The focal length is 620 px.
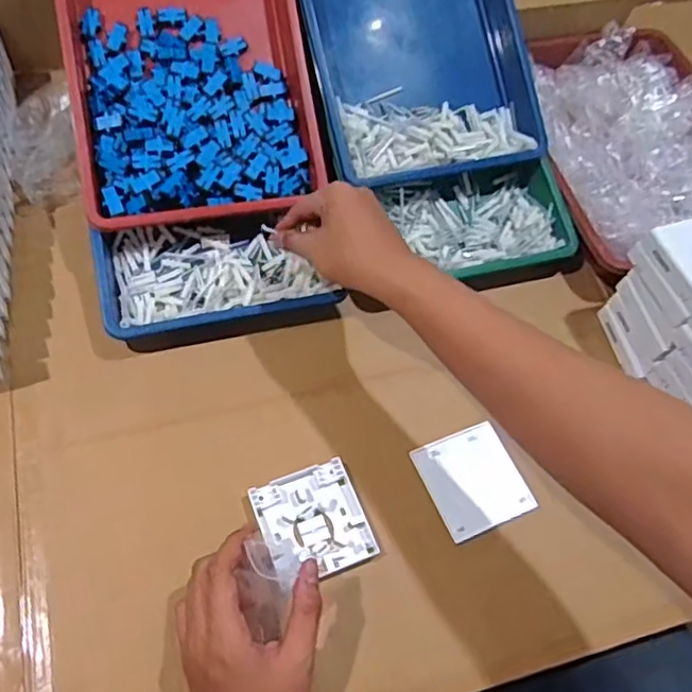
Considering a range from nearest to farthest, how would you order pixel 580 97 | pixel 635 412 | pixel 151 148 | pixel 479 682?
pixel 635 412, pixel 479 682, pixel 151 148, pixel 580 97

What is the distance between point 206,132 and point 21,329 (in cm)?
26.7

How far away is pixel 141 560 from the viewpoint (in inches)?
20.85

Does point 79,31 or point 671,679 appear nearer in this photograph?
point 671,679

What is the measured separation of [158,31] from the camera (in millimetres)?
618

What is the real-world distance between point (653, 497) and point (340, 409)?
0.903 ft

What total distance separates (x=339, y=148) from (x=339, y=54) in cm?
11.7

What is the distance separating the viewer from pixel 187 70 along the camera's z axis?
615mm

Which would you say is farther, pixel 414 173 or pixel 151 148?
pixel 414 173

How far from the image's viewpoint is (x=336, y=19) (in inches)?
26.50

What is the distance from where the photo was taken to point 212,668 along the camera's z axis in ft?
1.36

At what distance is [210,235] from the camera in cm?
62.7

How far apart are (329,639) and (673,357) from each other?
396 mm

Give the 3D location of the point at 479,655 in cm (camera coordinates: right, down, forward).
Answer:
(10.4, 24.5, 52.0)

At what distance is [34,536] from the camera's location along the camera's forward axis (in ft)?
1.65

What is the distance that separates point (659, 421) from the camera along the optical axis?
0.39 meters

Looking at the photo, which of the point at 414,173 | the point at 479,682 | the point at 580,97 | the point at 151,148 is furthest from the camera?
the point at 580,97

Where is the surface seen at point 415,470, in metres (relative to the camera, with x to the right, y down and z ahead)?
(0.061, 0.112, 0.577)

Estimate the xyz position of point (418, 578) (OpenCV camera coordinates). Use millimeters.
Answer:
(58, 193, 536)

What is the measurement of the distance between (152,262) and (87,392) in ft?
0.47

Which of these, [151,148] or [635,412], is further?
[151,148]

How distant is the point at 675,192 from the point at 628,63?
189mm

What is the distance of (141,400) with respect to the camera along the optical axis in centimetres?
58.5
